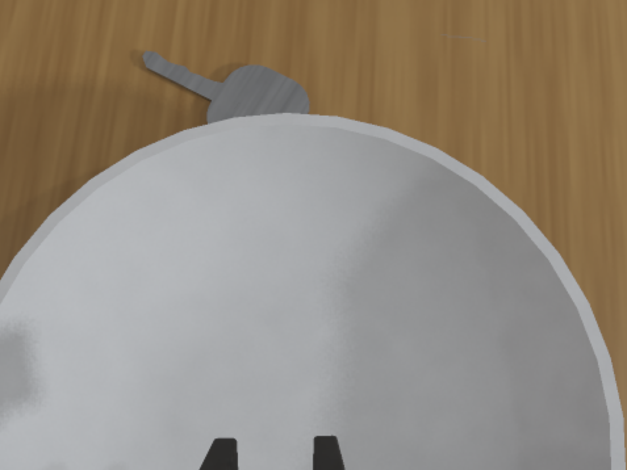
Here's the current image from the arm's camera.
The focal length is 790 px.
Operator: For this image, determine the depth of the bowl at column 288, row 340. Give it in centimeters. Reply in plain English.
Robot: The bowl at column 288, row 340 is at a depth of 21.0 centimeters.
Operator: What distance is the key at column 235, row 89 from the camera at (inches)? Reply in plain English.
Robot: Seen from the camera, the key at column 235, row 89 lies at a depth of 9.1 inches.
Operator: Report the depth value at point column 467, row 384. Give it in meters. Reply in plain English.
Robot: The z-distance from the camera to point column 467, row 384 is 0.203 meters.
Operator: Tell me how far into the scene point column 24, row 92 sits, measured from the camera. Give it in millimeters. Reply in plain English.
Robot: Measured from the camera, point column 24, row 92 is 236 millimeters away.
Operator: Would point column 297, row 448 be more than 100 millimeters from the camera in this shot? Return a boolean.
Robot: true
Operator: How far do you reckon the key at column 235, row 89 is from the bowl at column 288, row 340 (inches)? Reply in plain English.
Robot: A string stretched from the key at column 235, row 89 to the bowl at column 288, row 340 would measure 3.0 inches.
